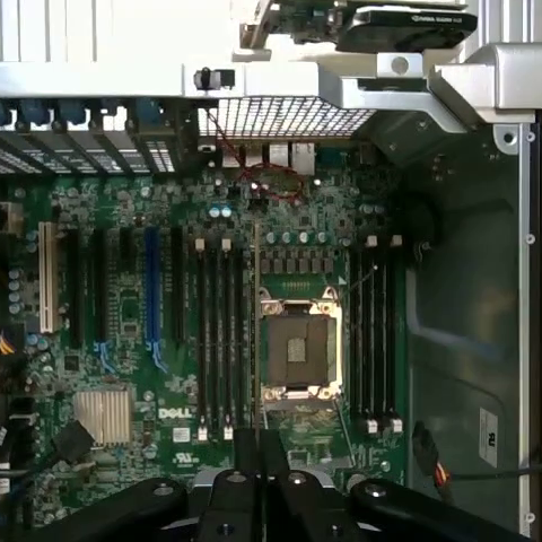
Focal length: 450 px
An arrow in the image starts at the heatsink and ends at the socket. Ignoring vertical movement, which way does it point, right or left? Return JSON. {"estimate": "right"}
Hit the heatsink sideways toward the nearest side edge of the frame. Which way is that, left or right? Return JSON. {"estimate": "left"}
